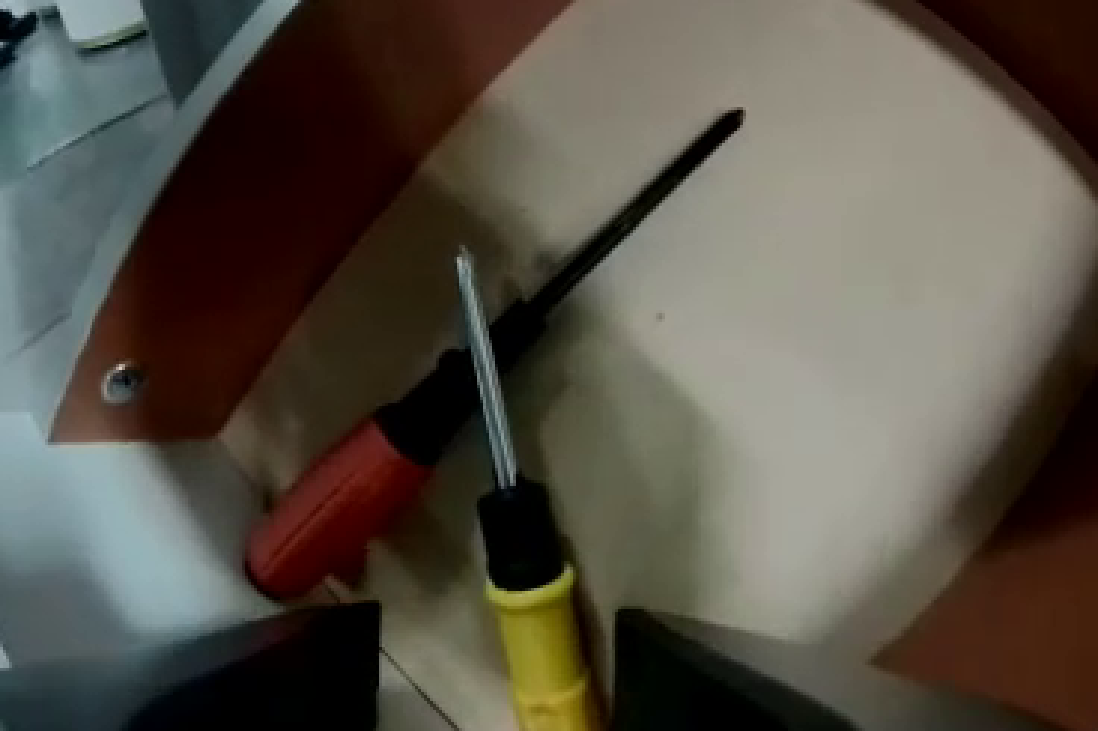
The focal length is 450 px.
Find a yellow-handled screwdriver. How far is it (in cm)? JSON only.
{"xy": [529, 577], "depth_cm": 9.6}
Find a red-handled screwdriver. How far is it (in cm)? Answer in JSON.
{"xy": [371, 478], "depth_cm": 10.3}
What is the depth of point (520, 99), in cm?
11.2
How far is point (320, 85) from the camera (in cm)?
7.9
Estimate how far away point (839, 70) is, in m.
0.090
